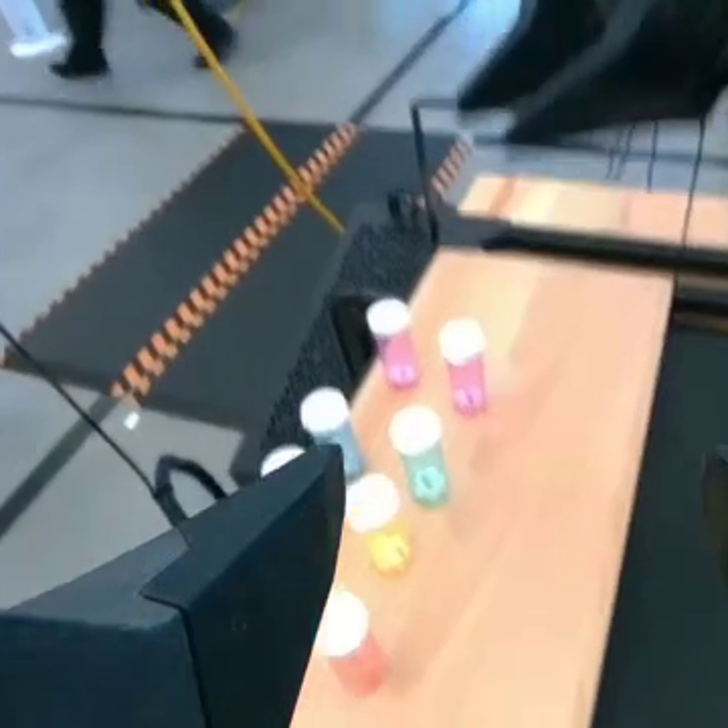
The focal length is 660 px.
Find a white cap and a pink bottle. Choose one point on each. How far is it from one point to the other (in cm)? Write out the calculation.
White cap: at (413, 425), depth ≈ 35.7 cm
Pink bottle: at (387, 312), depth ≈ 42.1 cm
Offset across the image ≈ 7.1 cm
Depth offset = 42.1 − 35.7 = 6.4 cm
Distance = √(offset across the image² + depth offset²) = √(7.1² + 6.4²) = 9.6 cm
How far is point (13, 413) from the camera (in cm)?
176.8
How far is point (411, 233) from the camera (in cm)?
112.6
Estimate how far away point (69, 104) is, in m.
3.086
